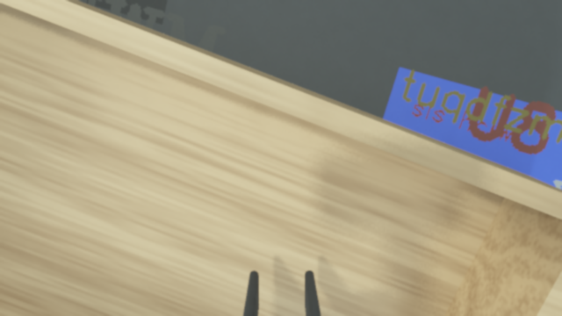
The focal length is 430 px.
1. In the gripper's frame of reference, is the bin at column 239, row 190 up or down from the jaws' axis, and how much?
Up by 2.5 cm
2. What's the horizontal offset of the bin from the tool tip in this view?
Left by 1.8 cm
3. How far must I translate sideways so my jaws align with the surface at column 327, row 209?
Right by 1.9 cm
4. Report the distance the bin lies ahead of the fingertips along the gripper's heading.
4.0 cm
